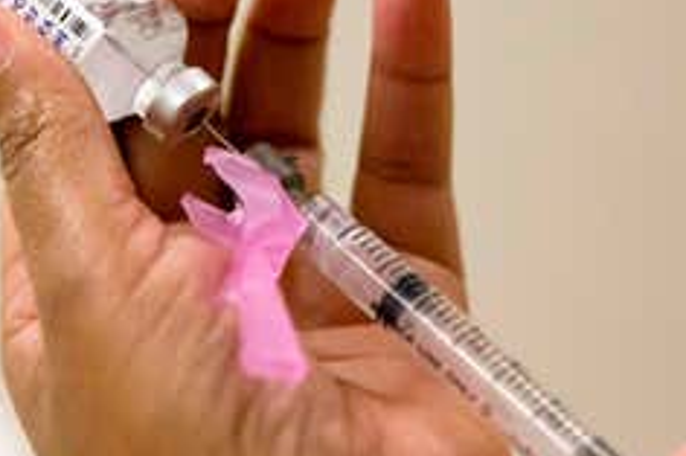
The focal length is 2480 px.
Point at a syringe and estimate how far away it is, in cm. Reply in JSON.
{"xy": [504, 393], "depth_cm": 38.1}
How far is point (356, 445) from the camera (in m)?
0.391
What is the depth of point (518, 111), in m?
0.533
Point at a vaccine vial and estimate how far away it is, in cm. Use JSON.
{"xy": [103, 24], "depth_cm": 39.9}
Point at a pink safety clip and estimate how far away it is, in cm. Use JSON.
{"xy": [254, 262], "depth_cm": 39.9}
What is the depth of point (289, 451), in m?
0.383
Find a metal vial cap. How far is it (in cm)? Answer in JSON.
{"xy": [175, 100], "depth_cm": 39.8}
